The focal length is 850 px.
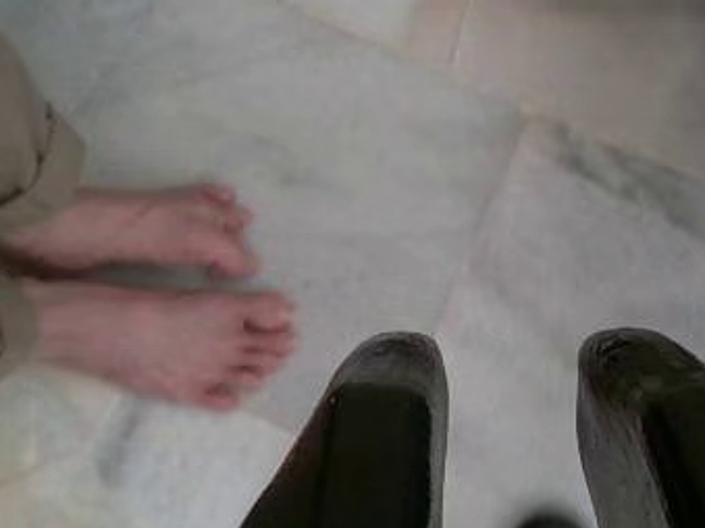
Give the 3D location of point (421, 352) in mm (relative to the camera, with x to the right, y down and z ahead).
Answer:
(8, 10, 91)

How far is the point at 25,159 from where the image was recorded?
538 mm

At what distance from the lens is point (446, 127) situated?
0.695 metres

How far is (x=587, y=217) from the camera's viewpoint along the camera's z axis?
0.669 metres

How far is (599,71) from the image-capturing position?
0.687 metres

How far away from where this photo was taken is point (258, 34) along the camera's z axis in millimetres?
728

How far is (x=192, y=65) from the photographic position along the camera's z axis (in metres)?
0.731

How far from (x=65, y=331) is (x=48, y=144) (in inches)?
5.65

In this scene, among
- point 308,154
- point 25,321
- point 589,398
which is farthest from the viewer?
point 308,154

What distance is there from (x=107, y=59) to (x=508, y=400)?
43.8 centimetres

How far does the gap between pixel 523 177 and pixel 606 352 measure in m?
0.608

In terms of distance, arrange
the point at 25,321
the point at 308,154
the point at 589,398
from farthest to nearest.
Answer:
the point at 308,154 → the point at 25,321 → the point at 589,398

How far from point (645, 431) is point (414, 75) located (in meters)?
0.659

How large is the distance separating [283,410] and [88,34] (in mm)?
359

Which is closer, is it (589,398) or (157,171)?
(589,398)

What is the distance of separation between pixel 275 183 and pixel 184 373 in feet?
0.554

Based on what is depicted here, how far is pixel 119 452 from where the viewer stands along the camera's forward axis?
0.692m

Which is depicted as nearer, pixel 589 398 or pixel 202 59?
pixel 589 398

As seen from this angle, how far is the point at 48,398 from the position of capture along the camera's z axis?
0.707 metres

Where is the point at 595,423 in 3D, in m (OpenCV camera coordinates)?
(0.026, 0.017, 0.089)

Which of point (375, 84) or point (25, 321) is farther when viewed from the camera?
point (375, 84)

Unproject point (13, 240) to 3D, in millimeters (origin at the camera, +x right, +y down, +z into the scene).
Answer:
(-233, -16, 617)

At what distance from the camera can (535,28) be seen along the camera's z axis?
699 mm
